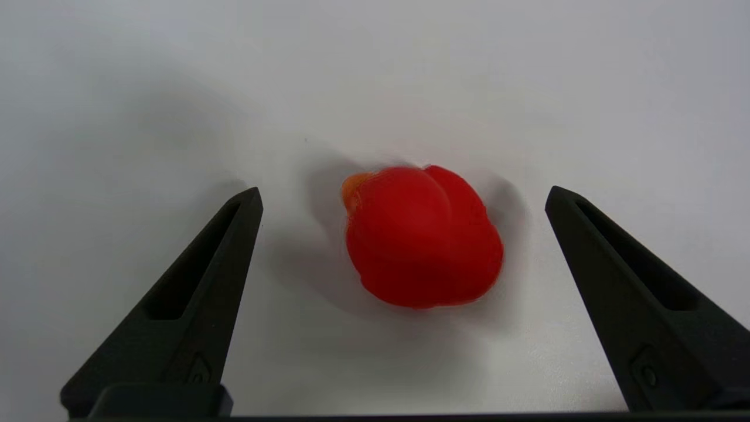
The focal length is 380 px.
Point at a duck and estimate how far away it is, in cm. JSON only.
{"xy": [423, 236], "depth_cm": 10.2}
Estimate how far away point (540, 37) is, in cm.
15.5
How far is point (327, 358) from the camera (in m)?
0.133
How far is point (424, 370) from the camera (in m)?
0.133
